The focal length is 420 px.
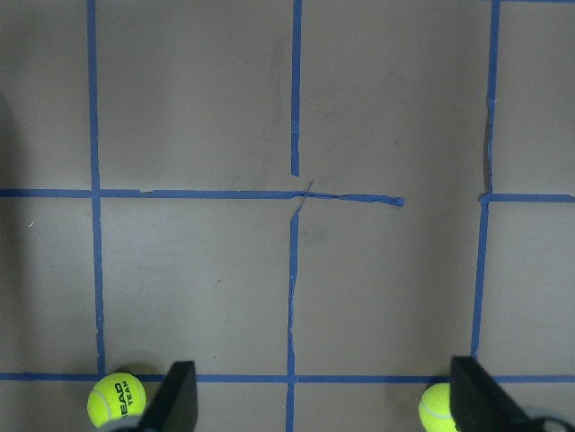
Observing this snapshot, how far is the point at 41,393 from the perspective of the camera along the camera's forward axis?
53.1 centimetres

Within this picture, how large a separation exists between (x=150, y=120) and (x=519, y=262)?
0.488m

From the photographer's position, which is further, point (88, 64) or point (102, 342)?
point (102, 342)

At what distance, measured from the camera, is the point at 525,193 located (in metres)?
0.514

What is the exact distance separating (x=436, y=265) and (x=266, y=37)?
34.5cm

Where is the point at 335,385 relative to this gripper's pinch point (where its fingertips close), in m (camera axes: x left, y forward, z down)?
(-0.048, 0.374, 0.157)

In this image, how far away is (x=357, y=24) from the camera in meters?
0.492

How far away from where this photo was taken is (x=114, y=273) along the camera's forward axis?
0.518 meters

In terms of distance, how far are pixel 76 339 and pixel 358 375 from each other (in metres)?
0.359

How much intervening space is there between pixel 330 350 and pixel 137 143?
35.0 cm

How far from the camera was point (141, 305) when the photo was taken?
52.2 cm

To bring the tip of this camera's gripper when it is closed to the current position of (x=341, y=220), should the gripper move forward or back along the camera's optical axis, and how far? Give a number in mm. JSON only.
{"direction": "forward", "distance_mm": 354}

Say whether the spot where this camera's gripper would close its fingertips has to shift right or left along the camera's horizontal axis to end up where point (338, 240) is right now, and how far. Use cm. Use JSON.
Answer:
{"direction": "right", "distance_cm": 4.9}

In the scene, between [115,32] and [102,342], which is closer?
[115,32]

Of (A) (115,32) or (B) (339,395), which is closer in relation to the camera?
(A) (115,32)

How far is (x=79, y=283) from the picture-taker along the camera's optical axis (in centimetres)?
51.8

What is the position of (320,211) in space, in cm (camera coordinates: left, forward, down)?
(-3.9, 51.4, -0.7)

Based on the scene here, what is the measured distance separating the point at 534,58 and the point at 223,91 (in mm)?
375

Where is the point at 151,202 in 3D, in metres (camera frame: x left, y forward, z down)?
(0.168, 0.510, -0.019)

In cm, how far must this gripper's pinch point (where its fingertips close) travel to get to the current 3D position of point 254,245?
36.1

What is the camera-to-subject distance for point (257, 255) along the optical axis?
51.8 cm

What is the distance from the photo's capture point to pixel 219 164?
0.507 meters

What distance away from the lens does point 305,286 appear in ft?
1.713

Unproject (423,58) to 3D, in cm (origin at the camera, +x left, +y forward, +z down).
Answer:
(-16.1, 49.7, -18.9)

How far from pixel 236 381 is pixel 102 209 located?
0.895 ft
